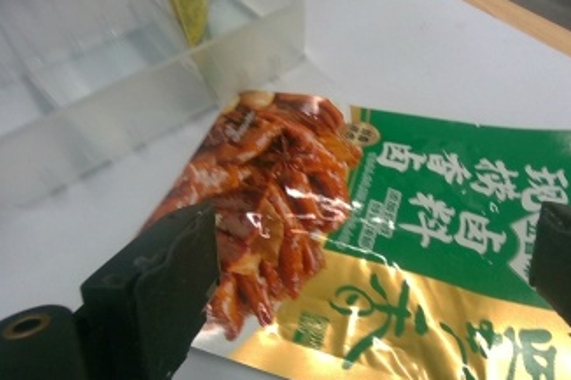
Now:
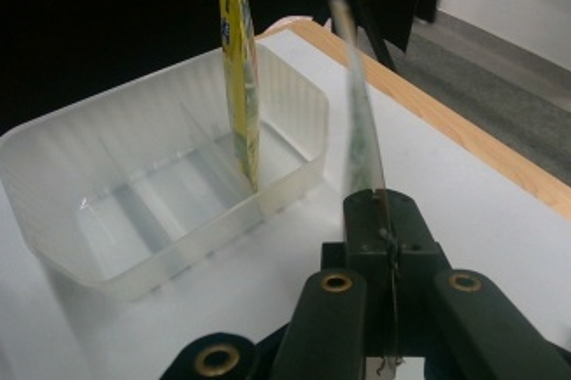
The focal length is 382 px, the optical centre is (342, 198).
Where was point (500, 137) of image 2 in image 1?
hidden
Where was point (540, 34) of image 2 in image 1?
out of view
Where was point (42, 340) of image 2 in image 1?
out of view
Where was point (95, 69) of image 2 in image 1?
hidden
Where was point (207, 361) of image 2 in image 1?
on the gripper
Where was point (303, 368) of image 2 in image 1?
on the gripper
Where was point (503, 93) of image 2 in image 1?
hidden
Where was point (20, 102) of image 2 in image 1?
hidden
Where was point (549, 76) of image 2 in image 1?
out of view
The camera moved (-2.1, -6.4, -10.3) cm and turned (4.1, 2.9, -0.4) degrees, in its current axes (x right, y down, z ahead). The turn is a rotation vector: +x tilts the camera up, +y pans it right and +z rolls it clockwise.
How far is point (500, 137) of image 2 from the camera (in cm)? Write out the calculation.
Match in image 1: hidden, so can't triangulate
Estimated depth: about 138.6 cm
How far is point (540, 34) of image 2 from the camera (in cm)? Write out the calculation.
Match in image 1: out of view, so can't triangulate
Estimated depth: about 153.1 cm
